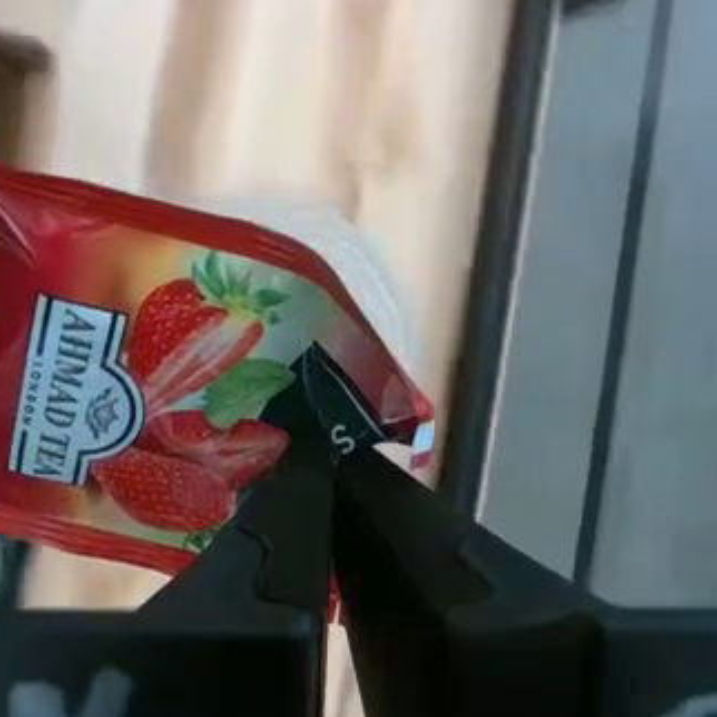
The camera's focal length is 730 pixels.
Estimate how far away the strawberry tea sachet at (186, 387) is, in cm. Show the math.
Physical size ~ 5.6 cm
Edge pixels: (151, 565), (220, 218)
Apparent size = sqrt((220 - 151)**2 + (565 - 218)**2) = 354 px
Distance from the camera = focal length * physical size / apparent size = 730 * 5.6 / 354 = 11.5 cm
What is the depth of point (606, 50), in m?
1.817
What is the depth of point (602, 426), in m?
1.900
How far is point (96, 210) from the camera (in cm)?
11.0
